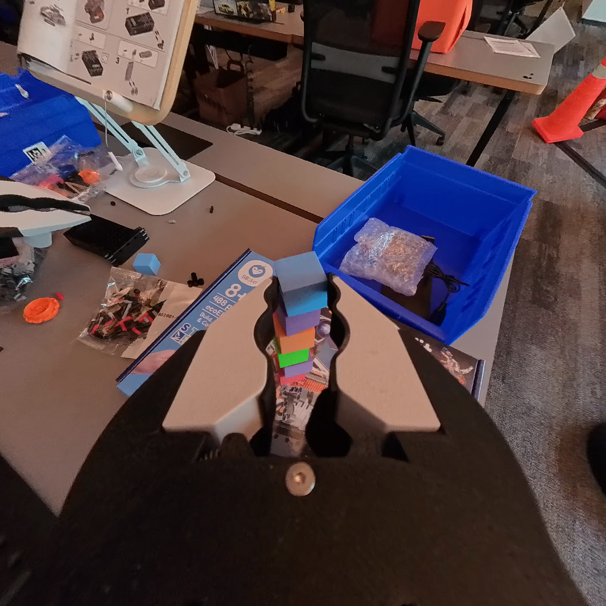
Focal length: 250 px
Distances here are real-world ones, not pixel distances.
### I want to know how far pixel [566, 329] is from pixel [585, 382]. Use a full sentence.
distance from pixel [566, 329] to pixel [585, 382] is roughly 25.4 cm

### Can you tell how far the blue bin @ [459, 203] is from the camera? Use a full sentence.
From the look of it, the blue bin @ [459, 203] is 45.0 cm from the camera.

### How far does pixel [24, 342] lie from the point of view of this shot? Use a full sentence.
The depth of pixel [24, 342] is 33.4 cm.

